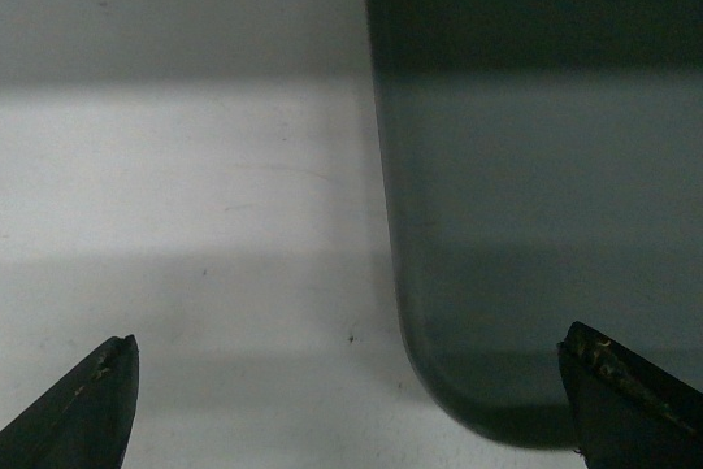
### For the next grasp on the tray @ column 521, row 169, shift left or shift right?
right

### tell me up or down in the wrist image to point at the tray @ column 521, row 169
up

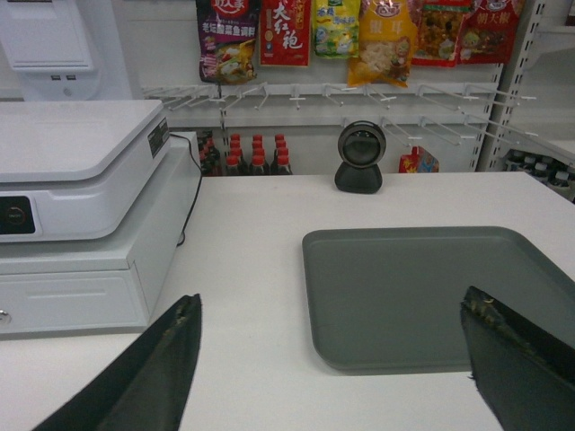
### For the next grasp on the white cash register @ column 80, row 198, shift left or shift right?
left

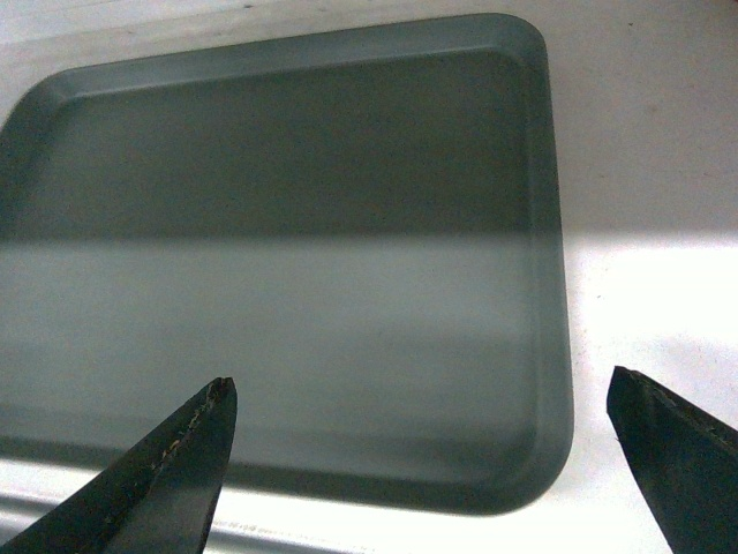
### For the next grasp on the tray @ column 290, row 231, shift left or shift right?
left

